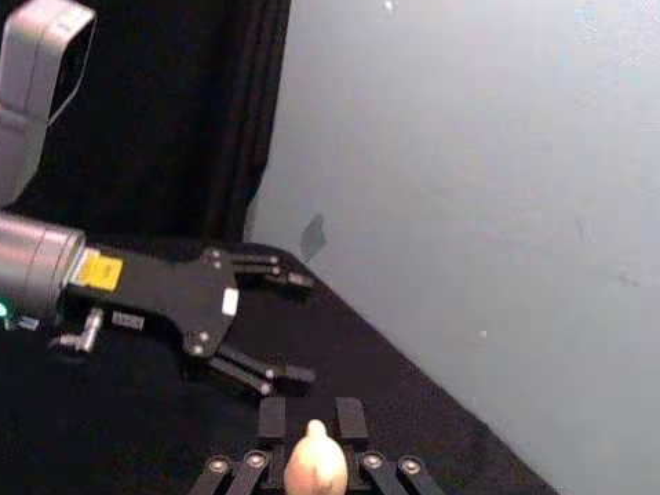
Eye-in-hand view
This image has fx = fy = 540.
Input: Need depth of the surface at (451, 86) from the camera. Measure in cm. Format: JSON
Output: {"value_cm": 57.9}
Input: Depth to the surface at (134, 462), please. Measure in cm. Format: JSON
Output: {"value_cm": 36.6}
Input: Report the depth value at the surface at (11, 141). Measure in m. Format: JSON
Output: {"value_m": 0.232}
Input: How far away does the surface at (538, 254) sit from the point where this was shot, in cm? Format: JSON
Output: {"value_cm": 48.5}
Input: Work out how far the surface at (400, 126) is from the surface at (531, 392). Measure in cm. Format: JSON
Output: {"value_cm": 32.6}
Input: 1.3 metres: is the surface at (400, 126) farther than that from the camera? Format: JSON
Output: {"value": false}
